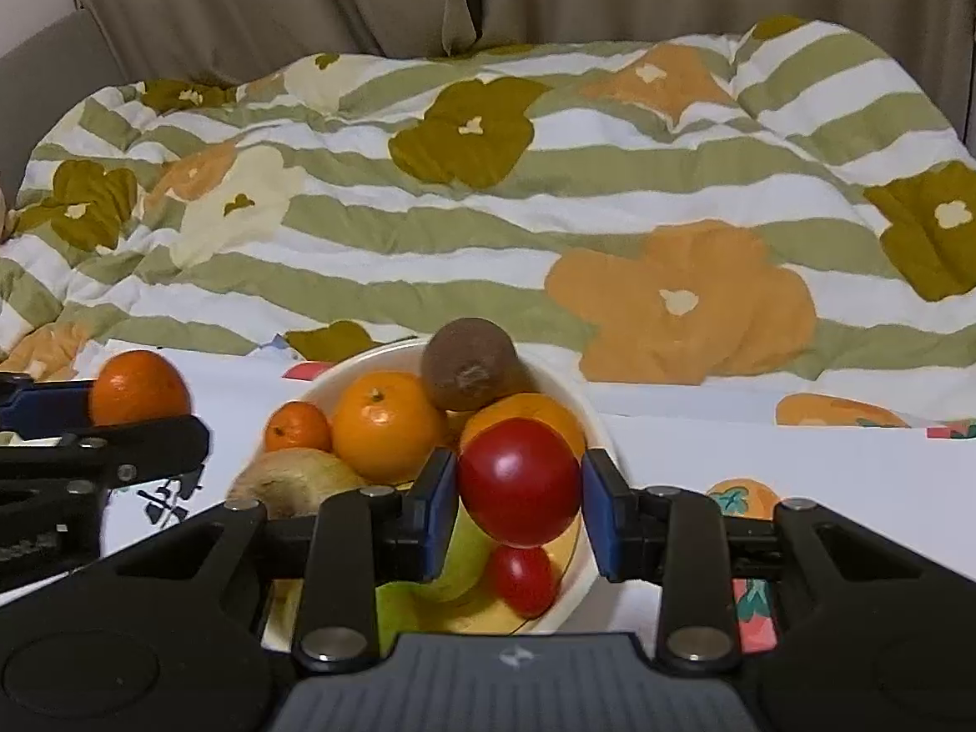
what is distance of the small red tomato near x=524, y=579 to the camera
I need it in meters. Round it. 0.25 m
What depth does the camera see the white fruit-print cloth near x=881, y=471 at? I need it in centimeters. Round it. 27 cm
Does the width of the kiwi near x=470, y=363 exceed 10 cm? No
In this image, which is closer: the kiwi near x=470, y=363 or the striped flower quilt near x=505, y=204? The kiwi
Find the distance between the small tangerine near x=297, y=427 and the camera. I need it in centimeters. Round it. 30 cm
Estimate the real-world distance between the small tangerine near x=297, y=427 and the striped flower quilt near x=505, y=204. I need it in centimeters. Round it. 55 cm
